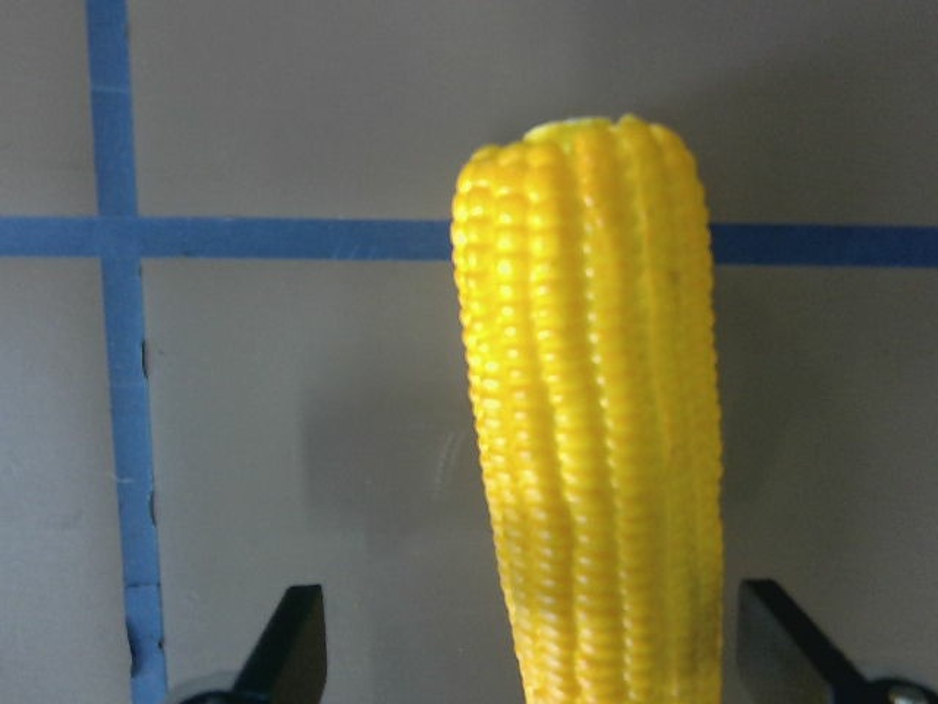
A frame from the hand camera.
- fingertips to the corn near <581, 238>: 88 millimeters.
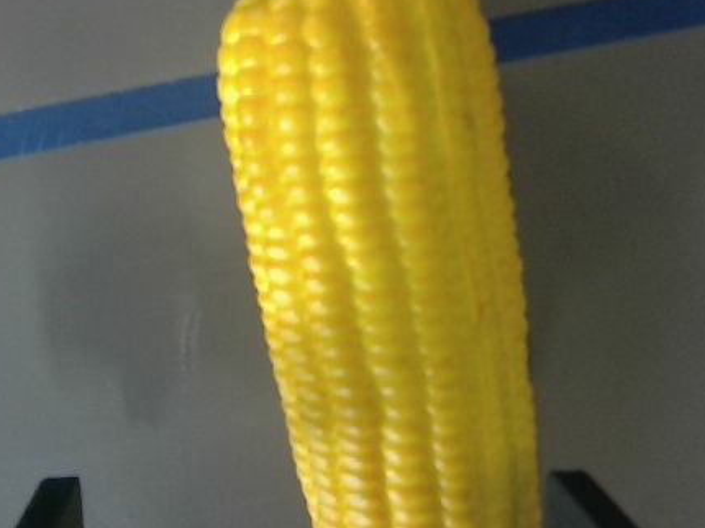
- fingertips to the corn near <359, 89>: 88 millimeters.
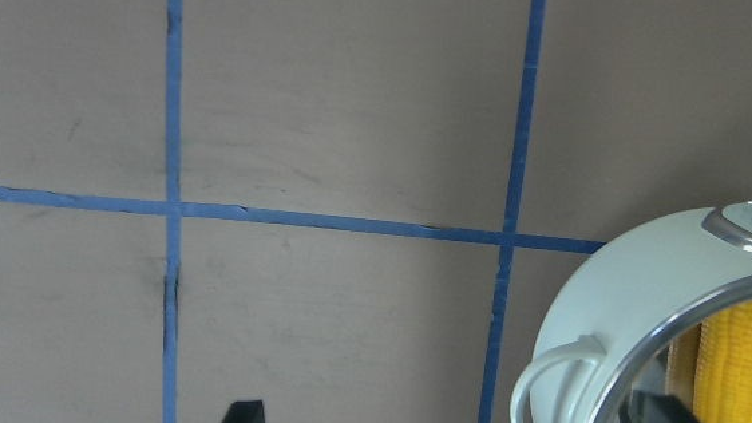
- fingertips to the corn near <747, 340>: 271 millimeters.
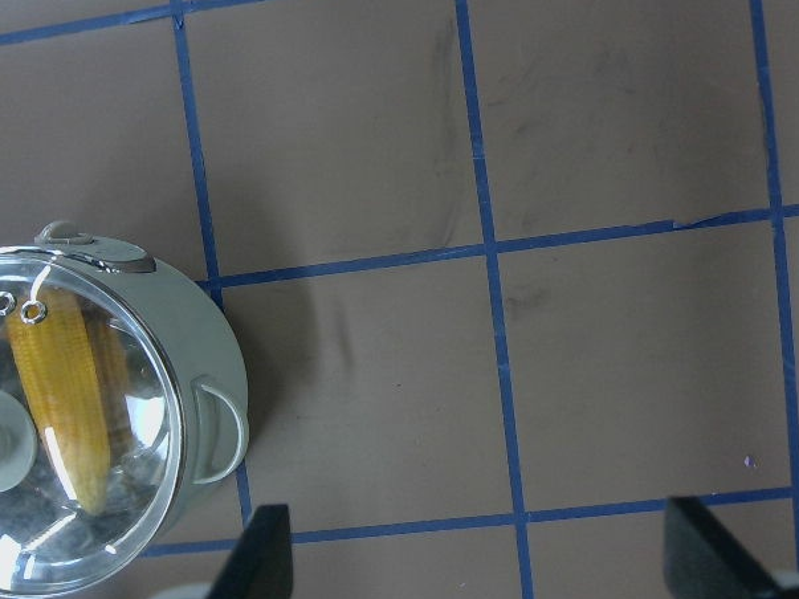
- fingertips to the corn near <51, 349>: 424 millimeters.
